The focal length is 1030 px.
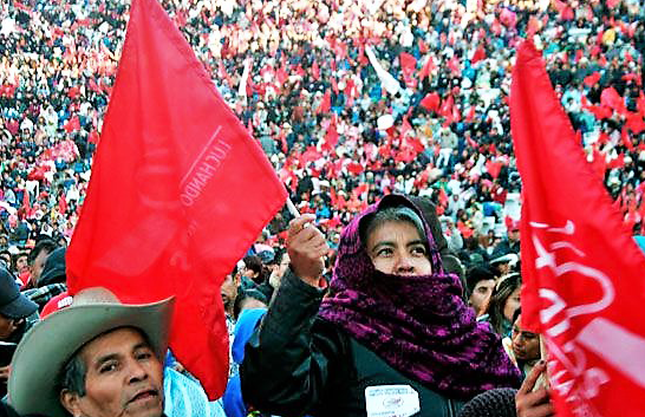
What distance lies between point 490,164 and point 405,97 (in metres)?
4.34

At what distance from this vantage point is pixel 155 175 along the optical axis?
8.09 ft

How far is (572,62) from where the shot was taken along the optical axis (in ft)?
47.2

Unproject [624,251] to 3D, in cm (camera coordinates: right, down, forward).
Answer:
(43, 6, 147)

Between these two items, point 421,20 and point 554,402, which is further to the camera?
point 421,20

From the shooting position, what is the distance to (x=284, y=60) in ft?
68.6

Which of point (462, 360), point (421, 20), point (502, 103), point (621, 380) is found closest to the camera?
point (621, 380)

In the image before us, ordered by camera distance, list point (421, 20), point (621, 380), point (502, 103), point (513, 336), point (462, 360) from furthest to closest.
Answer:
point (421, 20)
point (502, 103)
point (513, 336)
point (462, 360)
point (621, 380)

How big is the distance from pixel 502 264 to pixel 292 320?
421 cm

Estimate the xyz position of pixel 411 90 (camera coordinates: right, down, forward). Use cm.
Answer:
(145, -192, 1674)

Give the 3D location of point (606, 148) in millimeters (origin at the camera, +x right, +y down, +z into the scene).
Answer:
(3167, -672, 11507)

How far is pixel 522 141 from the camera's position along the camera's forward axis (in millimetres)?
1576

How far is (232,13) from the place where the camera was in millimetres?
24179

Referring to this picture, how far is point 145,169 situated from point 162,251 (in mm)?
215

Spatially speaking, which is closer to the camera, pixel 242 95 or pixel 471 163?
pixel 471 163

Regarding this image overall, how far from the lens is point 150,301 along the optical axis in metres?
2.40

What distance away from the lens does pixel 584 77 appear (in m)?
13.7

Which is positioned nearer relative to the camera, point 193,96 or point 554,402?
point 554,402

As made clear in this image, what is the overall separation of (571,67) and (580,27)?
2005 mm

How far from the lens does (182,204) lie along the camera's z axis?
246cm

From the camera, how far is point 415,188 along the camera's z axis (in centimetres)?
1334

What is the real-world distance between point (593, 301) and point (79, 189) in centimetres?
1556

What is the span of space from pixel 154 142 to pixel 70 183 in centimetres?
1516
